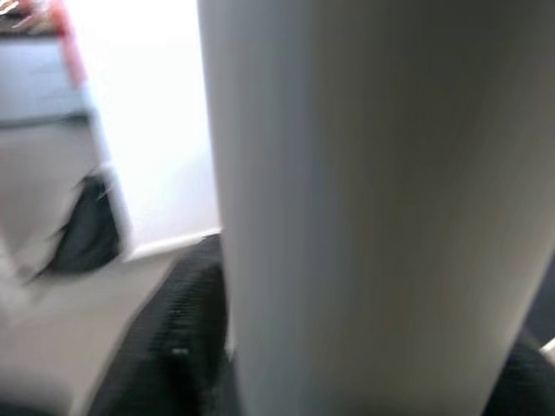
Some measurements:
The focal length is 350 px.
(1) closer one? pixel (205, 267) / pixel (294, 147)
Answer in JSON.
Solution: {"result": "pixel (294, 147)"}
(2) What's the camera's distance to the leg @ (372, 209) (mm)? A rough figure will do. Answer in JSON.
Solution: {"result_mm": 49}
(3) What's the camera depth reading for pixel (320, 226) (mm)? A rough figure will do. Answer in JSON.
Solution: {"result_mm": 52}
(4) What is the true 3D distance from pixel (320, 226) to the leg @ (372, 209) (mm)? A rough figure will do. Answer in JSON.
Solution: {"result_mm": 8}
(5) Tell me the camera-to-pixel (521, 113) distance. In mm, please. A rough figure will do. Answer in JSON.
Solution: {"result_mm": 46}
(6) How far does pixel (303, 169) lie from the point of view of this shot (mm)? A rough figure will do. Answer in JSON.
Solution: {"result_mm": 51}
